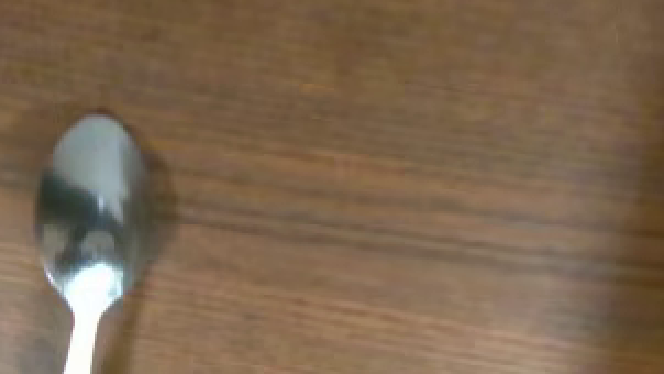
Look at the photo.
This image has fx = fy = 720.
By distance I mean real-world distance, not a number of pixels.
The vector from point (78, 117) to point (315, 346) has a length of eight centimetres.
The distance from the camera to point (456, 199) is seventeen centimetres.
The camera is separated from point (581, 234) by seventeen centimetres.
